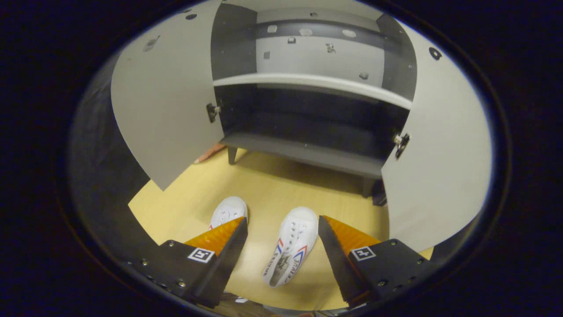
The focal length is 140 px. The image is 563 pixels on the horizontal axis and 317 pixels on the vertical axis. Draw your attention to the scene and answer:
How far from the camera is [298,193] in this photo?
0.41 meters

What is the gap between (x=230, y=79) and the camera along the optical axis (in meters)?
0.27

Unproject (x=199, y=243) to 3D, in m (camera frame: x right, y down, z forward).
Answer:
(-0.068, 0.076, 0.081)

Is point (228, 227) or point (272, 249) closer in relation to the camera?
point (228, 227)

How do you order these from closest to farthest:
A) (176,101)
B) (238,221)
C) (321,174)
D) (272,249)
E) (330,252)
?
(330,252) → (238,221) → (176,101) → (272,249) → (321,174)

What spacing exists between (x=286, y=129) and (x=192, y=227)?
47.2cm

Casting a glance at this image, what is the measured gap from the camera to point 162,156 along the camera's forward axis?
0.21m

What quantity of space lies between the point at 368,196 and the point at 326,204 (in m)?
0.15

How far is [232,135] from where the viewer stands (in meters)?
0.43

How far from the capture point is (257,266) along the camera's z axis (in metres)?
0.24

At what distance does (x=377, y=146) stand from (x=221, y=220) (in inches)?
21.32

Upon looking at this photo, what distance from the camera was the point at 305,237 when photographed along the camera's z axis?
0.26 m

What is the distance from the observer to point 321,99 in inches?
22.17

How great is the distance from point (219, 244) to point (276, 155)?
0.983ft

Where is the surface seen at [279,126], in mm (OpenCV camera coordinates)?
(-9, -149, 503)

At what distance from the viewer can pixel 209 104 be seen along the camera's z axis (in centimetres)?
28.9

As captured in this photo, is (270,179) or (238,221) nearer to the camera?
(238,221)

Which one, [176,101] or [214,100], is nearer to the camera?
[176,101]

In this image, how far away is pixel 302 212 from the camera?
12.43 inches

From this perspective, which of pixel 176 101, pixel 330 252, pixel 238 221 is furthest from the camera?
pixel 176 101

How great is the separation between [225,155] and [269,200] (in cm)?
30.5

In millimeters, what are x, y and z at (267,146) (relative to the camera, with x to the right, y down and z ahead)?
(-43, -48, 388)

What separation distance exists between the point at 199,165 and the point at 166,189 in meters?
0.18
